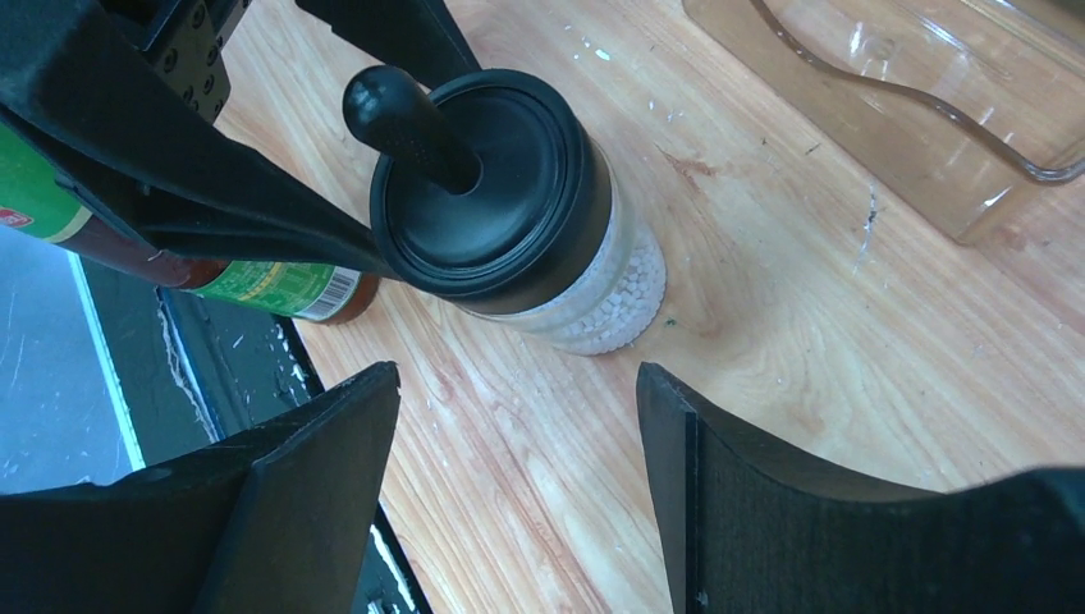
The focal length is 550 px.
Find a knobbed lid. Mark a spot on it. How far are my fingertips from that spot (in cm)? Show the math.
Where the fingertips would meet: at (515, 376), depth ~ 14.9 cm
Knobbed lid: at (491, 178), depth ~ 13.3 cm
Forward = object depth - fingertip depth = 13.3 - 14.9 = -1.6 cm
Right of the fingertips ~ -0.5 cm
Down from the fingertips ~ -5.0 cm
Total distance = sqrt(forward**2 + right**2 + down**2) = sqrt((-1.6)**2 + (-0.5)**2 + (-5.0)**2) = 5.3 cm
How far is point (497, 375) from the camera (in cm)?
24.5
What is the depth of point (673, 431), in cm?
10.7
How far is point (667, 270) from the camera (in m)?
0.225
